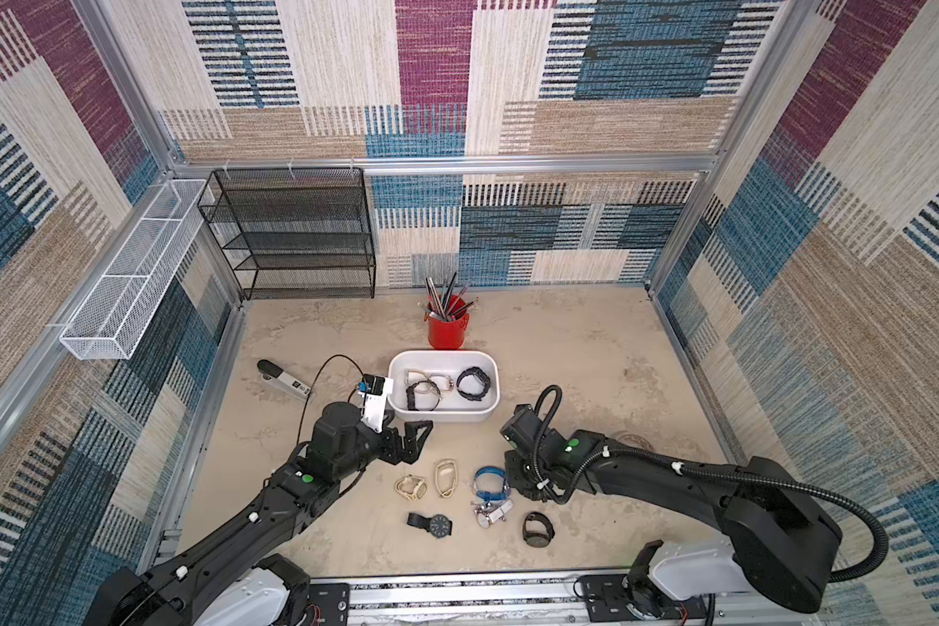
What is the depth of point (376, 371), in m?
1.067
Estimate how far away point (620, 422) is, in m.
0.970
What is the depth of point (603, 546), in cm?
81.7
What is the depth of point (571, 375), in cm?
105.2
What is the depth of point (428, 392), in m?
1.003
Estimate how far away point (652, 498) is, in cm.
53.6
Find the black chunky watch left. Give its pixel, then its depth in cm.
(410, 395), 96.2 cm
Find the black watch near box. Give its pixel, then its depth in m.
(475, 371), 1.004 m
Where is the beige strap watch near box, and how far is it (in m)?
(449, 383), 1.010 m
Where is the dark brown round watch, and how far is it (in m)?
(534, 539), 0.794 m
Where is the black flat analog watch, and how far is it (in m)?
(439, 525), 0.829 m
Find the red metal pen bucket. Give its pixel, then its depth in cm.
(448, 332), 109.6 cm
